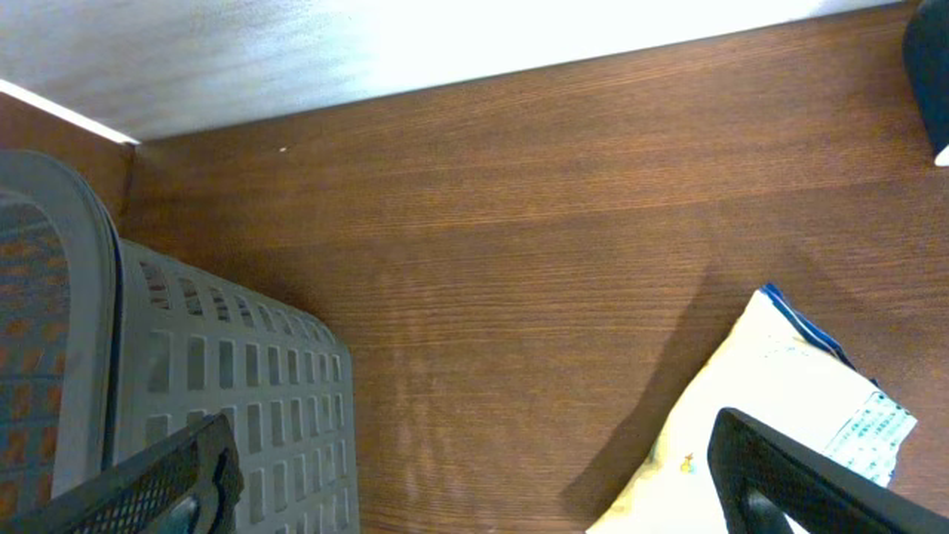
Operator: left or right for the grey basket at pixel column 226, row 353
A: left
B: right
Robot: A
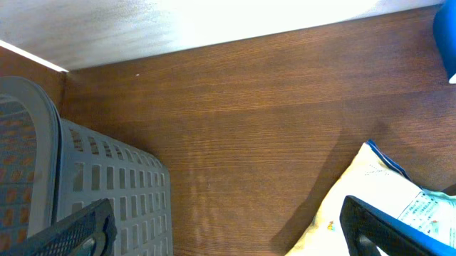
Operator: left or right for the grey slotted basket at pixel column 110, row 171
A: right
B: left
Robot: B
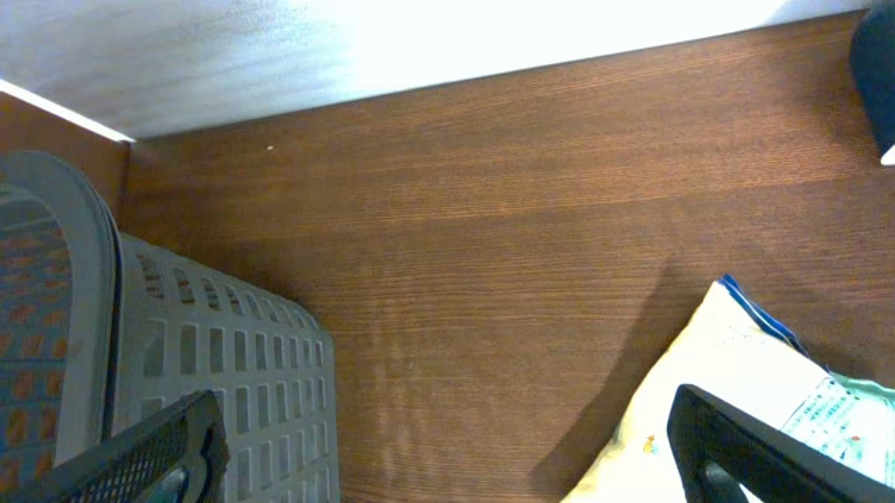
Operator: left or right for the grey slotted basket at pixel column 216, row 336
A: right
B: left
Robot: B
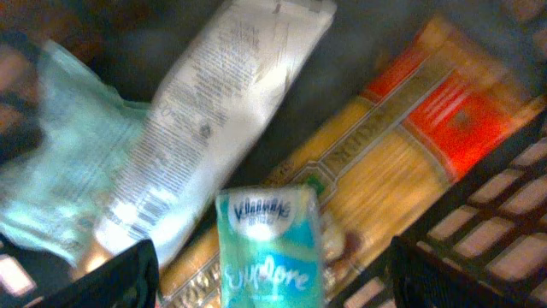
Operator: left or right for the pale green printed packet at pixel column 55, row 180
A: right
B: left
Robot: B
